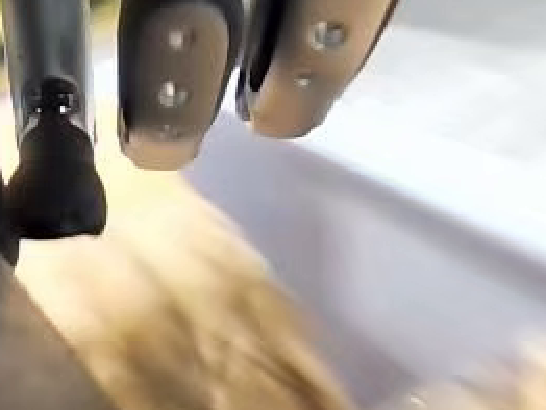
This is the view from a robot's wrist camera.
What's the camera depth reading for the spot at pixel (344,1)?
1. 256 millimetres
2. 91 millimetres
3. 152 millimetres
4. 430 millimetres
2. 91 millimetres
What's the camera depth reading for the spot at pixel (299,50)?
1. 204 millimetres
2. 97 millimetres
2. 97 millimetres
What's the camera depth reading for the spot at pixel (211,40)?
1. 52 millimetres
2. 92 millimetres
2. 92 millimetres
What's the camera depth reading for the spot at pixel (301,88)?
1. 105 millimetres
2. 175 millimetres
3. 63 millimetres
1. 105 millimetres
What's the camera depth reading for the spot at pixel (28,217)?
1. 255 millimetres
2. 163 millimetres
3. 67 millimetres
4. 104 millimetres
4. 104 millimetres
